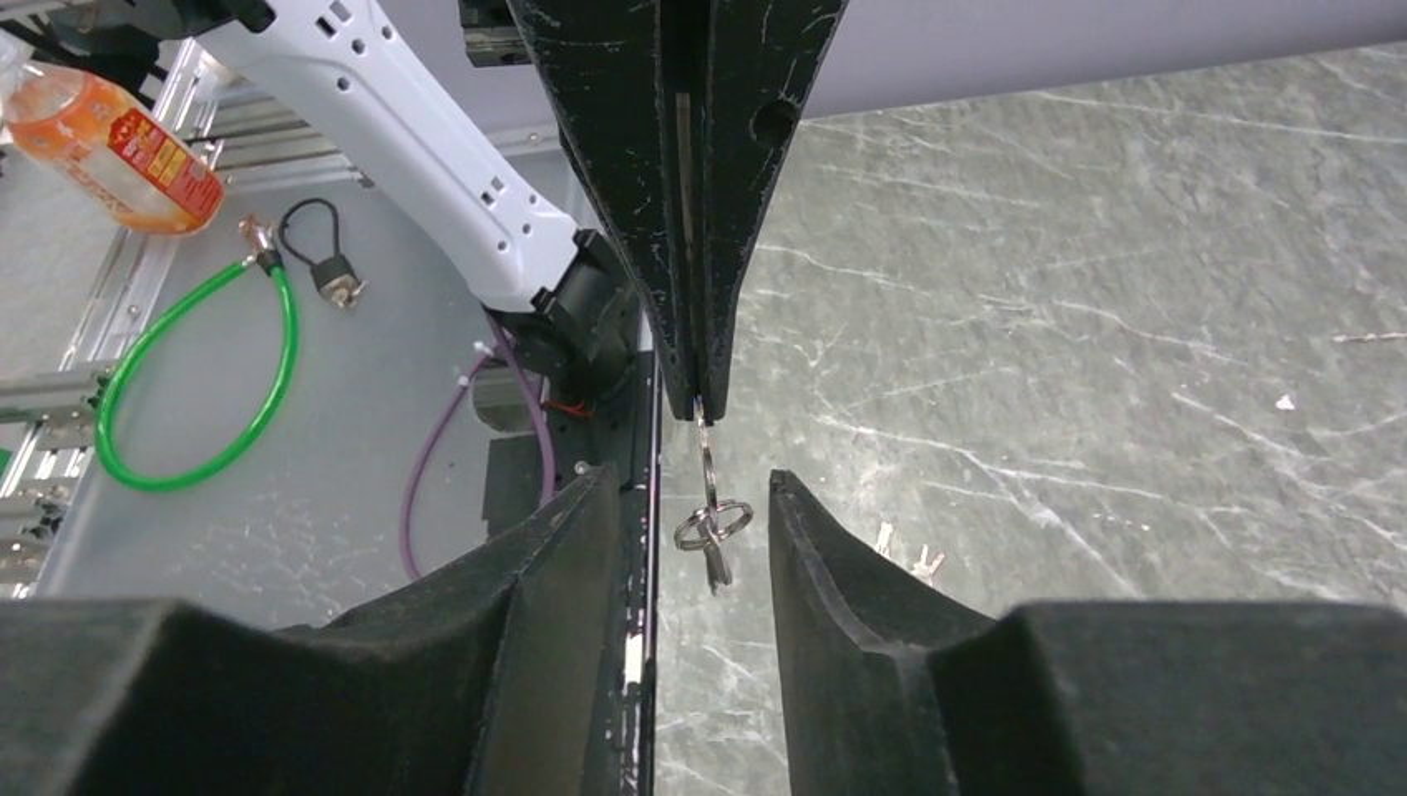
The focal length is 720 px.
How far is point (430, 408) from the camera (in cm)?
58.7
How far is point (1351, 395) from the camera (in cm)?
48.0
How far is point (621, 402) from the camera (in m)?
0.556
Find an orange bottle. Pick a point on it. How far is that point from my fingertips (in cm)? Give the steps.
Where the fingertips would meet: pixel (688, 485), depth: about 14.9 cm
Orange bottle: pixel (116, 150), depth: about 63.7 cm
Forward = object depth - fingertip depth = 63.7 - 14.9 = 48.8 cm
Right of the fingertips: about -53.1 cm
Down from the fingertips: about -23.8 cm
Distance = sqrt(forward^2 + right^2 + down^2) = sqrt(48.8^2 + (-53.1)^2 + (-23.8)^2) = 75.9 cm
